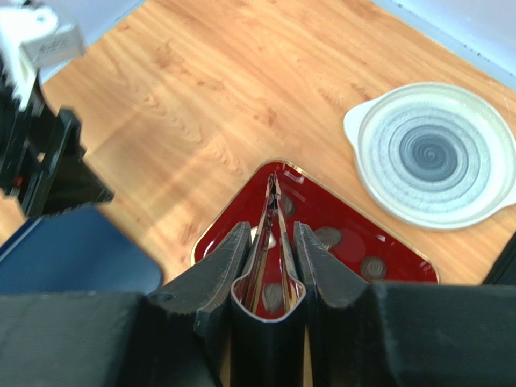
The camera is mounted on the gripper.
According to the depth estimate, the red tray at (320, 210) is 0.41 m from the camera.
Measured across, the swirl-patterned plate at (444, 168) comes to 0.19 m.
